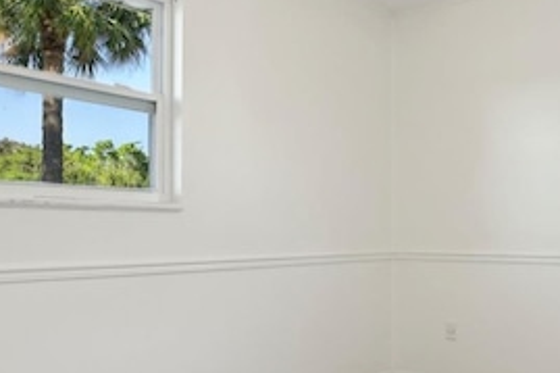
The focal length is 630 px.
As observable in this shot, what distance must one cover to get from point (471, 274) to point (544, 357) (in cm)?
70

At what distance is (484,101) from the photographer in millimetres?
3921

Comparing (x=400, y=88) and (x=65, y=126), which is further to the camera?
(x=400, y=88)

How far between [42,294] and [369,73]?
8.12ft

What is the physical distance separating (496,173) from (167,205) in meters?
1.99

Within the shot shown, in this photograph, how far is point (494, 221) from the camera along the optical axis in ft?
12.5

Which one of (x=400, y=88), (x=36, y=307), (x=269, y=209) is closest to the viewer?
(x=36, y=307)

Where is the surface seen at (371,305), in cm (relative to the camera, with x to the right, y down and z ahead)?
(62, 80, 416)

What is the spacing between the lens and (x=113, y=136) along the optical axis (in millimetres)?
3115

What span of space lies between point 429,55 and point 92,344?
274cm

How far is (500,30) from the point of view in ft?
12.6

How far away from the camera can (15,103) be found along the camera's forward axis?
282 cm

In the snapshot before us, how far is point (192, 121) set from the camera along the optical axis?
3265 mm

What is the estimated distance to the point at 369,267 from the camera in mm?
4173

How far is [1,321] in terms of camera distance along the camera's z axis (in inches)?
103

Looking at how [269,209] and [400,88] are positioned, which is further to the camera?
[400,88]

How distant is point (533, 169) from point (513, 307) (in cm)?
86

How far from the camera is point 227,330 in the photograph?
10.9 ft

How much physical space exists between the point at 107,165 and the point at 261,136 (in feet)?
2.76

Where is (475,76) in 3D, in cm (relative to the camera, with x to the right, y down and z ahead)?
(126, -71, 397)

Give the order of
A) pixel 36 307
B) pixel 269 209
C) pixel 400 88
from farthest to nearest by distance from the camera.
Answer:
pixel 400 88
pixel 269 209
pixel 36 307

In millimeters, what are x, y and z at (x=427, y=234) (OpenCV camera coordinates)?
(1002, 323, 4166)

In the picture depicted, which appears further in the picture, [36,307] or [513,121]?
[513,121]
